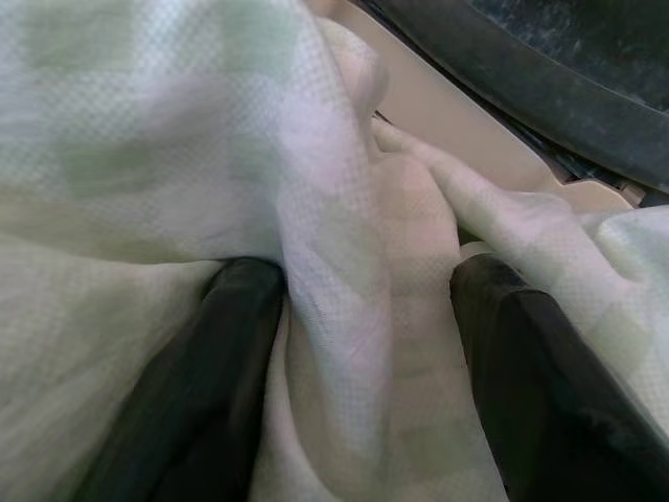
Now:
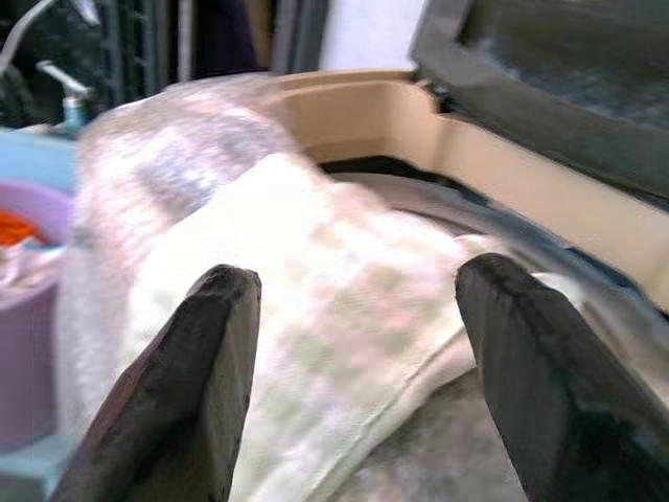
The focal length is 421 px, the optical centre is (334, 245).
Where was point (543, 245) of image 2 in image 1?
hidden
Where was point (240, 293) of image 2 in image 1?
on the gripper
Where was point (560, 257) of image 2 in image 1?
hidden
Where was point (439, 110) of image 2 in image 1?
out of view
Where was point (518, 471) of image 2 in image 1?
on the gripper
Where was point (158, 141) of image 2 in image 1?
out of view
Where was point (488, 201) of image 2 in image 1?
hidden
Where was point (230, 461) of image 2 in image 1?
on the gripper
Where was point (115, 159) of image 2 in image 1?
out of view
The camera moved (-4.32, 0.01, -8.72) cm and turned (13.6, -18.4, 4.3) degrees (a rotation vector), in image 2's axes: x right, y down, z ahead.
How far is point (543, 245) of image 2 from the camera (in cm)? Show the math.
Same point in image 1: hidden, so can't triangulate
Depth by eye ≈ 48.5 cm
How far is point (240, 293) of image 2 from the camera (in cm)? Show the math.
Same point in image 1: it moves with the camera, so can't triangulate
Depth by eye ≈ 8.3 cm
